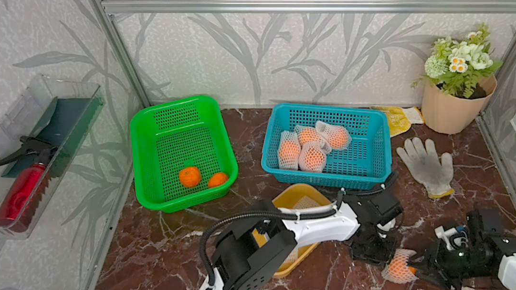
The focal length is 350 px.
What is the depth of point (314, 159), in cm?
100.1
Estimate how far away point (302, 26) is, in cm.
103.6
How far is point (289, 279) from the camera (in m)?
0.86
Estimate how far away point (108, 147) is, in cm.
103.8
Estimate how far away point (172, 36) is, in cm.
105.2
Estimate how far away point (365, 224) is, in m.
0.67
